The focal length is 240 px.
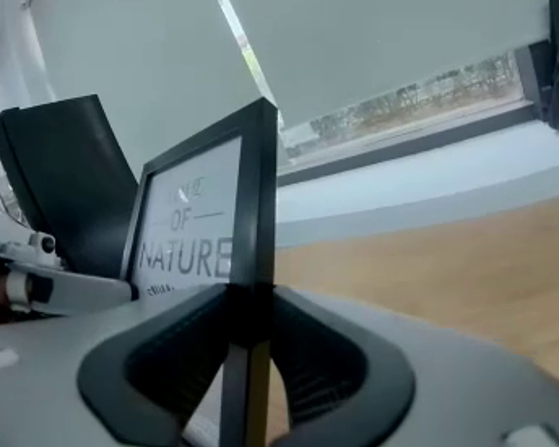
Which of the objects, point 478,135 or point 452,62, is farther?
point 478,135

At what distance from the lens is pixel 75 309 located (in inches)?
5.86

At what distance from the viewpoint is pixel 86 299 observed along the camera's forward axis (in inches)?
6.10

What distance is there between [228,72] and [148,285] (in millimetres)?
813

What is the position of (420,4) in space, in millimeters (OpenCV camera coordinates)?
(387, -532, 435)

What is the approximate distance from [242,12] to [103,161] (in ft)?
2.305

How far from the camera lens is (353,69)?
0.601m

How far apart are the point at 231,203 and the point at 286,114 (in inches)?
28.15

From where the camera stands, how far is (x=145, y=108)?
0.963m

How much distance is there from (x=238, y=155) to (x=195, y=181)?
0.034m

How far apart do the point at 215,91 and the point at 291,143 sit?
347 mm

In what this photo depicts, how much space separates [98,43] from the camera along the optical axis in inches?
33.56

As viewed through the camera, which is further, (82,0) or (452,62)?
(82,0)

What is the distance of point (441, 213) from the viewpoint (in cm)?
48.2

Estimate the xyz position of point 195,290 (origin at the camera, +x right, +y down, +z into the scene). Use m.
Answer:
(-0.035, 0.029, 0.102)

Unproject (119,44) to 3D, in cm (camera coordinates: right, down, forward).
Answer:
(-75.9, -82.4, 81.6)

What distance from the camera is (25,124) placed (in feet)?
1.467

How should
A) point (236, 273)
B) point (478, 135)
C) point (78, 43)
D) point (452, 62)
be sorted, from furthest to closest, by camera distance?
point (78, 43), point (478, 135), point (452, 62), point (236, 273)

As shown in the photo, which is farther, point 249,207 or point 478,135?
point 478,135

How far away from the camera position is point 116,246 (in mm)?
764

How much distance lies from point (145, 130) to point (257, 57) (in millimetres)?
709

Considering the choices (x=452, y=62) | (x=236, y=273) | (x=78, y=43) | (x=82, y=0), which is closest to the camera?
(x=236, y=273)

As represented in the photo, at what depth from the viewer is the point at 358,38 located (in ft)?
1.787
